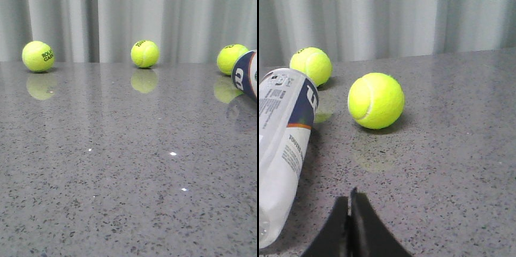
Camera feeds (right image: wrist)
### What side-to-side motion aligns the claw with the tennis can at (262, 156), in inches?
2.4 in left

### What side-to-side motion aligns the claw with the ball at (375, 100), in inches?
1.1 in right

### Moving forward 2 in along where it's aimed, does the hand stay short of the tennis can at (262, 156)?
Yes

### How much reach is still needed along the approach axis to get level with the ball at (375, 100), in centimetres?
21.8 cm

